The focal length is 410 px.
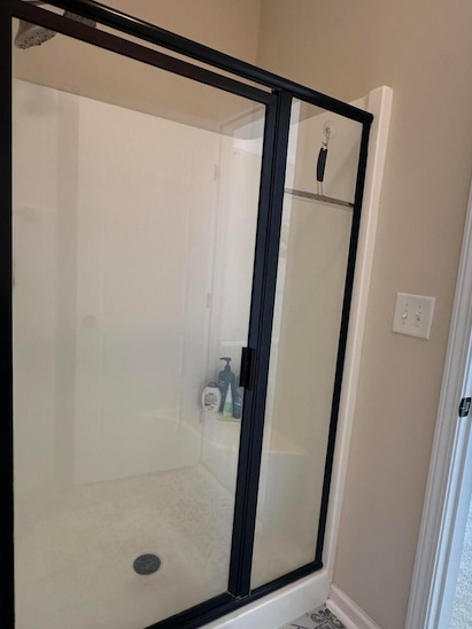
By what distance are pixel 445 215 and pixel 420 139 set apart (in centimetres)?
26

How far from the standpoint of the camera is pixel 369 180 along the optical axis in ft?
4.60

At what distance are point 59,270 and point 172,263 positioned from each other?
0.54 meters

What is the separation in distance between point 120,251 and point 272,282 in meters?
0.90

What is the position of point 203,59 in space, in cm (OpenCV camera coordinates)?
(-9, -68, 108)

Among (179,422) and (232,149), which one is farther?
(179,422)

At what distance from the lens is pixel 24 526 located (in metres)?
1.17

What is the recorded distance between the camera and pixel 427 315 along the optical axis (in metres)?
1.23

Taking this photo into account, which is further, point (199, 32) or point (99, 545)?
point (199, 32)

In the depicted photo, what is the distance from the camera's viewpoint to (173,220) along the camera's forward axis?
6.69 ft

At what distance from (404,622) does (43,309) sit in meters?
1.63

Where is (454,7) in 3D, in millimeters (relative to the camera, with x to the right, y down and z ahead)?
(626, -881, 1164)

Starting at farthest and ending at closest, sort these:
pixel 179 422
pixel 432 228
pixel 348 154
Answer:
pixel 179 422
pixel 348 154
pixel 432 228

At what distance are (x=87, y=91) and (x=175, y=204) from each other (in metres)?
0.61

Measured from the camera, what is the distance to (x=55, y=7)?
2.94 ft

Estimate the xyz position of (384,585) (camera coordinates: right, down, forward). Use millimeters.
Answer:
(505, 924, 1372)

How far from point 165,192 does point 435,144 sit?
4.14 ft

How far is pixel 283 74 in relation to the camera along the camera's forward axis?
1.95m

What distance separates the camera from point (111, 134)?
1.88 metres

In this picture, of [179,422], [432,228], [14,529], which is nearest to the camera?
[14,529]

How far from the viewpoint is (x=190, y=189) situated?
6.84ft

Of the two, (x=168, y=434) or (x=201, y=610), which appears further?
(x=168, y=434)

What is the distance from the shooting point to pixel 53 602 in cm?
124
